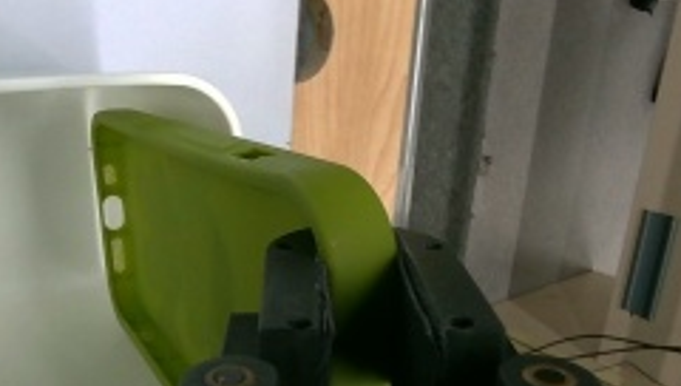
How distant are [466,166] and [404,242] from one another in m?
1.340

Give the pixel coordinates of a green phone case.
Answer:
(225, 256)

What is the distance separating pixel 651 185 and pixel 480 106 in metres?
0.377

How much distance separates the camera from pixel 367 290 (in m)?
0.091

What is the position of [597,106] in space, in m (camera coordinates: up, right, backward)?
(0.224, 0.673, -1.690)

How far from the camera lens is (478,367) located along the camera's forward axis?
0.074 m

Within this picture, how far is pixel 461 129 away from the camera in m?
1.366

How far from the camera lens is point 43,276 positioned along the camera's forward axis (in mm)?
241

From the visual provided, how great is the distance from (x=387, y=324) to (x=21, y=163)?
0.187 m

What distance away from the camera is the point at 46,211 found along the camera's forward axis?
0.237 meters

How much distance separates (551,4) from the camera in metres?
1.463

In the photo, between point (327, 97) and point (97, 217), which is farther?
point (327, 97)

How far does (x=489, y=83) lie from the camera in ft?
4.551

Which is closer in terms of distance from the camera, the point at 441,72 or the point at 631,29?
the point at 441,72

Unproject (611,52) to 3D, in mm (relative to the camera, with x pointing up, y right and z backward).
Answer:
(358, 695, -1665)

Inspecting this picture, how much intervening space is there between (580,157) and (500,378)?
68.78 inches

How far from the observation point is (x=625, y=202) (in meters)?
1.927

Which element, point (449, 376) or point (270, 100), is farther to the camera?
point (270, 100)
